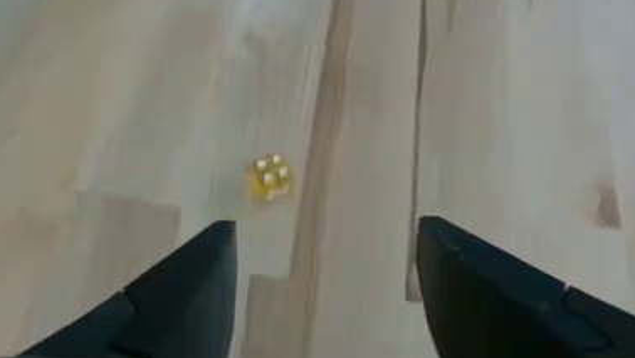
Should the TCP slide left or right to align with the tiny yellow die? Left
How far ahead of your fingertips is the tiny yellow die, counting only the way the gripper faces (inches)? 4.2 in
